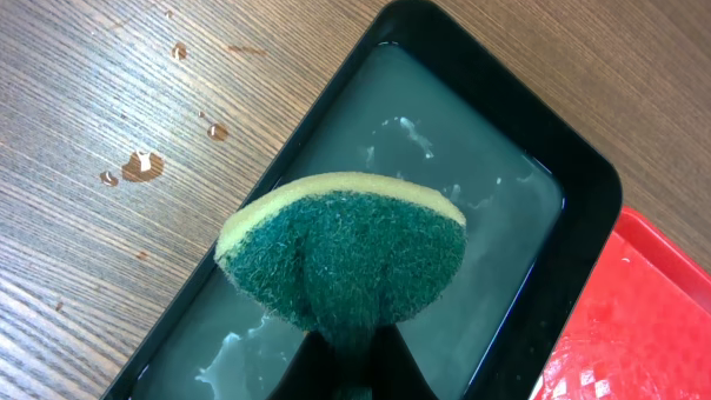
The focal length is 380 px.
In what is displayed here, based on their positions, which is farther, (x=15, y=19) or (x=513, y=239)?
(x=513, y=239)

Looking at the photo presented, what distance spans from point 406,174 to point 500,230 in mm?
76

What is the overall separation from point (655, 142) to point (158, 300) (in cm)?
36.8

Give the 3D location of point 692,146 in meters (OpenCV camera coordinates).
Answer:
(0.278, -0.044, 0.311)

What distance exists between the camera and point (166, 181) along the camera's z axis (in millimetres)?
199

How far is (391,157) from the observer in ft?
0.762

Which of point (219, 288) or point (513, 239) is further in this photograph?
point (513, 239)

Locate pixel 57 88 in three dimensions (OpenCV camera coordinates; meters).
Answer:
(-0.148, -0.055, 0.187)

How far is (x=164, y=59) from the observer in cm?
20.2

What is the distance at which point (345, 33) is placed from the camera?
9.10 inches

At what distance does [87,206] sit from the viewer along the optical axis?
18.9cm

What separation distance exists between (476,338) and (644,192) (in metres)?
0.183

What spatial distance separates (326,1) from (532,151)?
163 millimetres

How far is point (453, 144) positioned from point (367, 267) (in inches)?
7.01

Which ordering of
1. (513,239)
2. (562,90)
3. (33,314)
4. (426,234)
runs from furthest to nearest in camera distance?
(562,90), (513,239), (33,314), (426,234)

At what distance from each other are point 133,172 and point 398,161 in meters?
0.145

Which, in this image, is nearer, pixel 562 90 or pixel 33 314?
pixel 33 314

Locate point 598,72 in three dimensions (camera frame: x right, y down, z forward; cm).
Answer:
(18.5, -9.7, 28.6)

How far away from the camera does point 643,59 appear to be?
0.983ft

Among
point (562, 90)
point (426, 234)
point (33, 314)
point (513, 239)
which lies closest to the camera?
point (426, 234)

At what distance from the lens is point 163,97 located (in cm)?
20.0

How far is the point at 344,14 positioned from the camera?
0.231m

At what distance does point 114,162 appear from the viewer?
193mm
